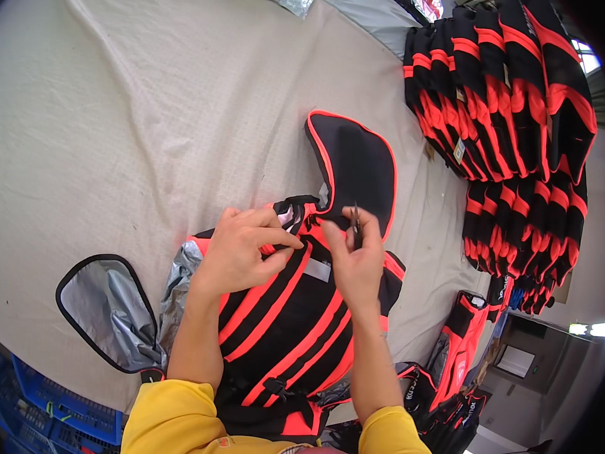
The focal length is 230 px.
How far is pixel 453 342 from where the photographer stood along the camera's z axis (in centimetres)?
66.2

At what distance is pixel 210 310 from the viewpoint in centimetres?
28.3

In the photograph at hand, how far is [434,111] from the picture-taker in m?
0.53

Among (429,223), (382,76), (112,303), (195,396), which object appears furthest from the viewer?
(429,223)

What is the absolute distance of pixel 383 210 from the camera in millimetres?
503

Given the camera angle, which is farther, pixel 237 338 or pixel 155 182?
pixel 237 338

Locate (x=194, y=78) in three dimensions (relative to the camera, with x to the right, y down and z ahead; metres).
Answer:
(-0.194, -0.280, 0.333)

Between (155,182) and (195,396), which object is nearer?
(195,396)

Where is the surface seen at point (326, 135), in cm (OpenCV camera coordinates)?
(4.3, -15.7, 37.9)

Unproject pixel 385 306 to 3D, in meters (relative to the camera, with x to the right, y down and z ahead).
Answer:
(0.201, 0.188, 0.507)

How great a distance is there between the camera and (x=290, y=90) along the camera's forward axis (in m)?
0.41

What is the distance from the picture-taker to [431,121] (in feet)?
1.81

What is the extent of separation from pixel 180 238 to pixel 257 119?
0.26 metres

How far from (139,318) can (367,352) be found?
381 millimetres

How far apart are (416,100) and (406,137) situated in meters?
0.13

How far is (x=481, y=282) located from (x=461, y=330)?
40.9 centimetres

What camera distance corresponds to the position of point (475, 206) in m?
0.73

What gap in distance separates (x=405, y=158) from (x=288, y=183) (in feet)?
1.19

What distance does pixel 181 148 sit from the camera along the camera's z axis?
0.34 meters

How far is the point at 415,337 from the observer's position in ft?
2.23

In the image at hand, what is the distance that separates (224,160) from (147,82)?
0.23m

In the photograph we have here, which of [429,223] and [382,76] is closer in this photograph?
[382,76]

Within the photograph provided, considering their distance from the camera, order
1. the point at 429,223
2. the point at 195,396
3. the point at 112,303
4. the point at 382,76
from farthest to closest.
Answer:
the point at 429,223 > the point at 382,76 > the point at 112,303 > the point at 195,396
